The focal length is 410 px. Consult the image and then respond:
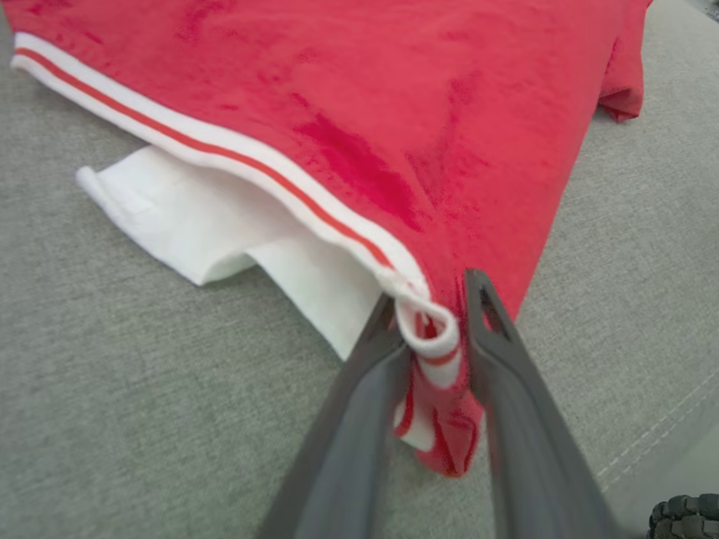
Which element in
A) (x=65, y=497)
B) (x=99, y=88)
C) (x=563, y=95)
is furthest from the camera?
(x=563, y=95)

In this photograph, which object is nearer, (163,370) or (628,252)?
(163,370)

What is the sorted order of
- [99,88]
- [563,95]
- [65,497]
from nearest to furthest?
[65,497], [99,88], [563,95]

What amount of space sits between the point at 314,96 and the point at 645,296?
152 mm

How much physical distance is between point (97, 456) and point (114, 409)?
1.1 centimetres

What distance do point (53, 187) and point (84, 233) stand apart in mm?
19

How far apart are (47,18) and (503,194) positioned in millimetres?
172

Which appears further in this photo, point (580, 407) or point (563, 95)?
point (563, 95)

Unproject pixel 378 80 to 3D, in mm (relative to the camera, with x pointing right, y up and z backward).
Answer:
(7, 71, -151)

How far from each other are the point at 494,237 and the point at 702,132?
208 mm

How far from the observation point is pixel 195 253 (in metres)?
0.125

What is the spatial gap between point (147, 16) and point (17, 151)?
0.222ft

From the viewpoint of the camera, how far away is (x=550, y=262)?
0.150 meters

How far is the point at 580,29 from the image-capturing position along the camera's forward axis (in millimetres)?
179

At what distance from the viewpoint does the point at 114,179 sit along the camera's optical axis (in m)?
0.132

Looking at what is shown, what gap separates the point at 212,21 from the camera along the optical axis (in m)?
0.161

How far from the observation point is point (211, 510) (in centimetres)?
10.1

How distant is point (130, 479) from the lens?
101 millimetres

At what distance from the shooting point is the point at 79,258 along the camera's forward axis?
121mm

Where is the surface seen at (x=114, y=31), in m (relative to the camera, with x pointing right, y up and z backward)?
(-0.087, 0.085, -0.155)

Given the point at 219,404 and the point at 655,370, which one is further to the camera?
the point at 655,370

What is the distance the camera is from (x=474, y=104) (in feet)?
0.517

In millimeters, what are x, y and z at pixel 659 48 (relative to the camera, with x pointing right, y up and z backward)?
(233, 174, -278)
